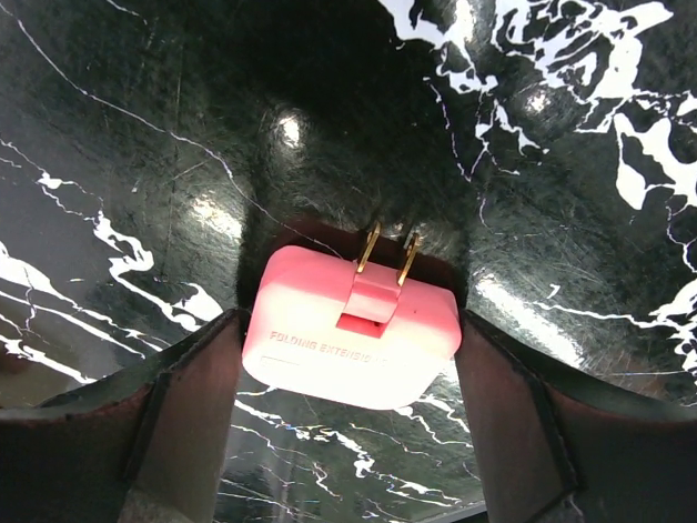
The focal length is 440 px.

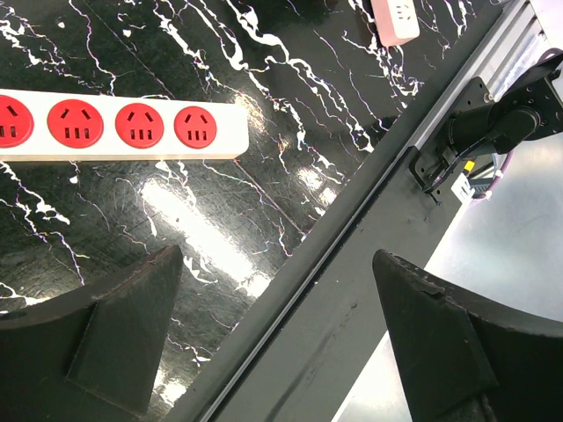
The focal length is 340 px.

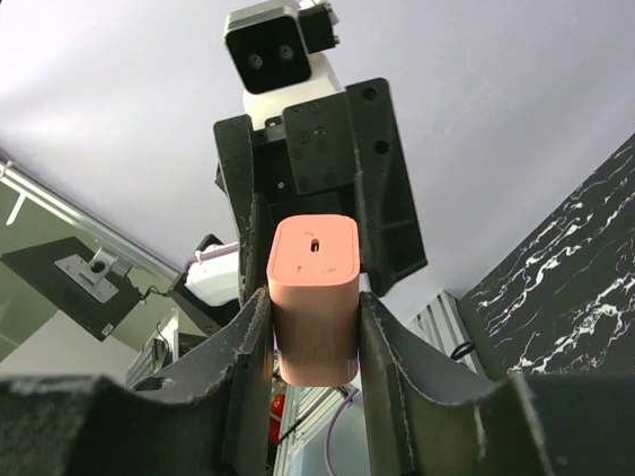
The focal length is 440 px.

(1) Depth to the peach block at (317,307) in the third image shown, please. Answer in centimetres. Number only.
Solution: 12.7
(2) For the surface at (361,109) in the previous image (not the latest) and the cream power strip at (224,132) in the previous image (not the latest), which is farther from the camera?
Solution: surface at (361,109) in the previous image (not the latest)
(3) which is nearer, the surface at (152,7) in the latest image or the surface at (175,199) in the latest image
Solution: surface at (152,7) in the latest image
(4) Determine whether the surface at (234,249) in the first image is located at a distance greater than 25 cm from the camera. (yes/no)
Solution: no
